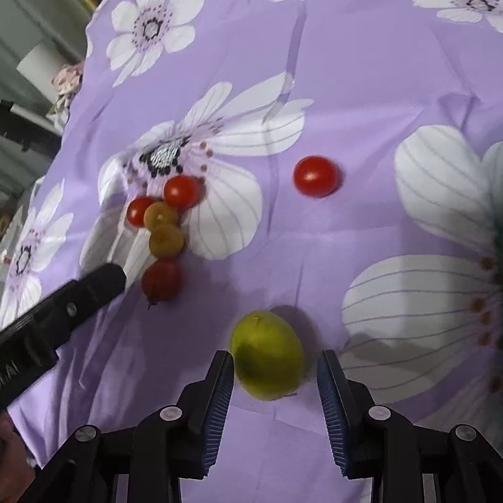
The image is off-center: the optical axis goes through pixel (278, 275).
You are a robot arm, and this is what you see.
Question: Determine the vector, in mm, from the camera's origin to the green lemon, with components along x right, y down, z forward.
Answer: (-5, 34, 123)

